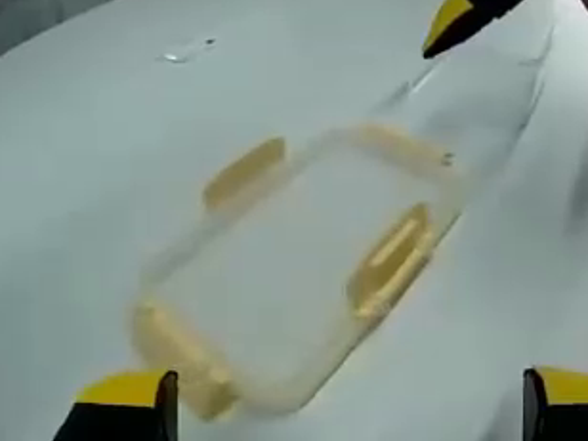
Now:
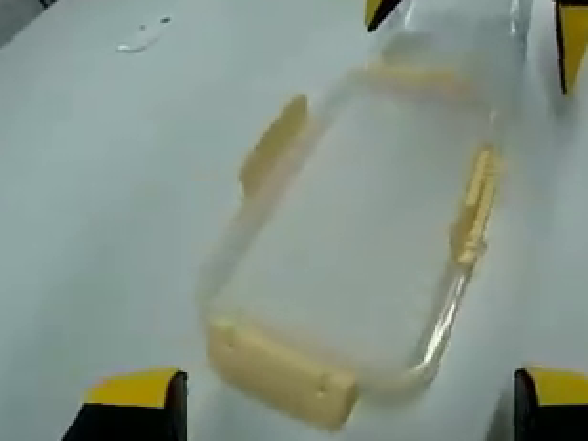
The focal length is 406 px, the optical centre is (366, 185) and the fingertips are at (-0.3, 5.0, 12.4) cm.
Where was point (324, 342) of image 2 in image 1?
[222, 346]
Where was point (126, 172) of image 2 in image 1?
[126, 167]
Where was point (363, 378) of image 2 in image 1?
[243, 387]
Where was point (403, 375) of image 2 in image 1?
[279, 395]
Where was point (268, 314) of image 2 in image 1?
[188, 312]
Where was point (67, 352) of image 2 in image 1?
[23, 310]
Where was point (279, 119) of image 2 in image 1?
[250, 152]
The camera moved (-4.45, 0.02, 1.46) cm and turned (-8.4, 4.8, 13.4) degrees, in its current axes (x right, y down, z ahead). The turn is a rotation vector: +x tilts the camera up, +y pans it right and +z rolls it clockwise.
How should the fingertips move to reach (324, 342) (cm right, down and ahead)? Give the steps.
Same point in image 1: (222, 346)
Lens distortion: too large to triangulate
Depth by eye ≈ 15.4 cm
Right of the camera ≈ -1.7 cm
Down from the camera ≈ 6.3 cm
Offset = (right, down, depth) - fingertips = (-1.7, 6.3, 15.4) - (-0.3, 5.0, 12.4) = (-1.4, 1.3, 3.0) cm
Between the fingers? no
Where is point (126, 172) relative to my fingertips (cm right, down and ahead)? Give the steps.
Same point in image 1: (126, 167)
Lens distortion: too large to triangulate
Depth by eye ≈ 23.5 cm
Right of the camera ≈ -15.9 cm
Down from the camera ≈ -0.8 cm
Offset = (right, down, depth) - fingertips = (-15.9, -0.8, 23.5) - (-0.3, 5.0, 12.4) = (-15.6, -5.8, 11.1) cm
Between the fingers? no
